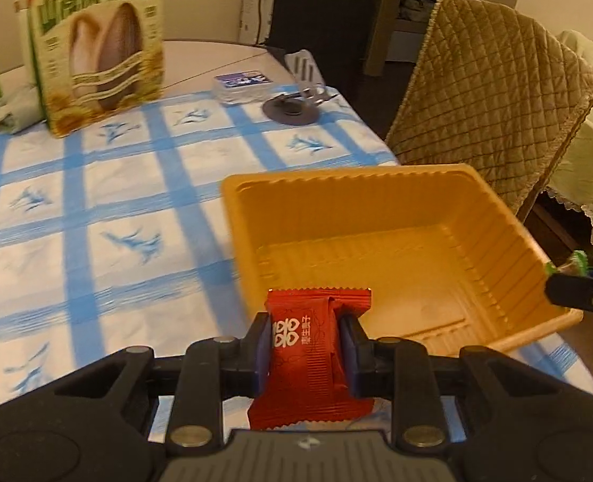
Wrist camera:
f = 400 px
distance from camera to the spot at x=95, y=350 = 10.8 inches
the spot at x=324, y=357 observed depth = 4.9 inches
sensor-to-spot at x=147, y=319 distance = 12.0 inches
the spot at x=571, y=122 distance from viewpoint = 23.6 inches
